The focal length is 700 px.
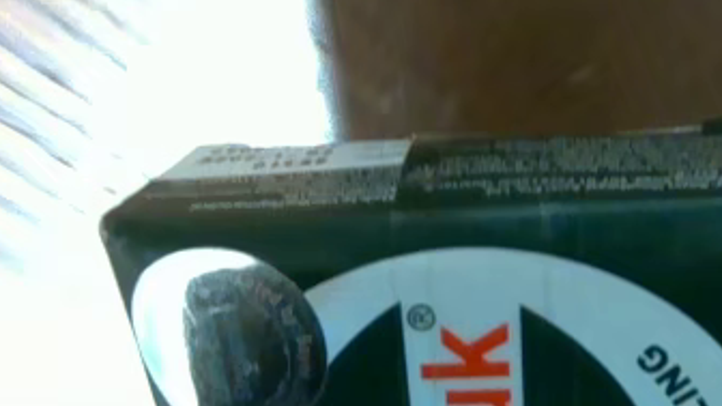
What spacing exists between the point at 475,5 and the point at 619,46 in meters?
0.023

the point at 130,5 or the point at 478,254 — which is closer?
the point at 478,254

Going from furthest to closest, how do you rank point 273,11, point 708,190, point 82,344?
point 82,344
point 273,11
point 708,190

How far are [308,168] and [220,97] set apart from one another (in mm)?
50

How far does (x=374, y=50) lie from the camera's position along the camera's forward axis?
0.106 metres

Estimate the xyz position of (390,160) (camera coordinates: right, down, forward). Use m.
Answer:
(0.003, -0.004, 0.067)

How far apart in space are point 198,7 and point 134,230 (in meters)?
0.056

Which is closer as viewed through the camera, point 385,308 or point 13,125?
point 385,308

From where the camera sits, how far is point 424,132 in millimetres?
111

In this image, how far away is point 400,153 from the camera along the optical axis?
6.9 centimetres

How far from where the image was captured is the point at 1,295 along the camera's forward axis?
13.5 centimetres

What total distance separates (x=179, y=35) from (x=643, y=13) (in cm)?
6.8

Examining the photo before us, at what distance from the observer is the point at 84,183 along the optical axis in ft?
0.401

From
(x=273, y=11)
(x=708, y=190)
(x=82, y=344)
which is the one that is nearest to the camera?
(x=708, y=190)

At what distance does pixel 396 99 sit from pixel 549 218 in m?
0.059

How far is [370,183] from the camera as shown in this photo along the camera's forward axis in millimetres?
61

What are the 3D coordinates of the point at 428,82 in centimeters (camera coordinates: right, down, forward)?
(1.1, -1.8, 10.7)

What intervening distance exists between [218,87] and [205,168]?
0.044 m

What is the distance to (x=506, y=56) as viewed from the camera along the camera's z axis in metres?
0.104

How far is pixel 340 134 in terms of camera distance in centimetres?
11.3

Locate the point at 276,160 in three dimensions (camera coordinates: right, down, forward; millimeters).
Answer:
(-8, -4, 71)

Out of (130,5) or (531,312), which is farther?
(130,5)

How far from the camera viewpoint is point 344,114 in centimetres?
11.1
